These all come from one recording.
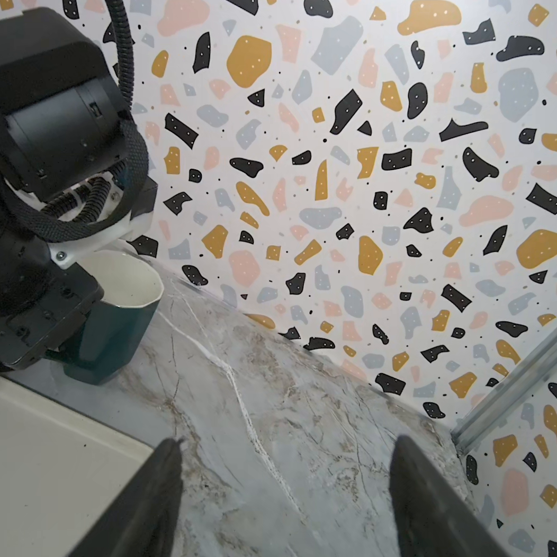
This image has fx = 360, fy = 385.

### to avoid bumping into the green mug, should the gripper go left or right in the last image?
Right

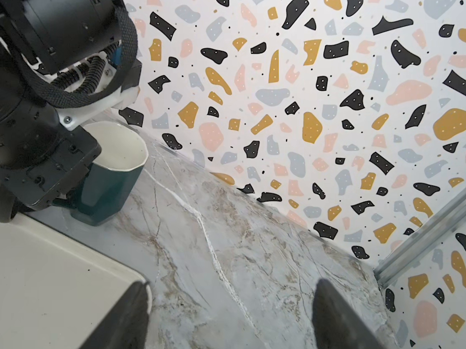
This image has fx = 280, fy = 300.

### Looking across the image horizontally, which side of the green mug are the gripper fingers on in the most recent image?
Right

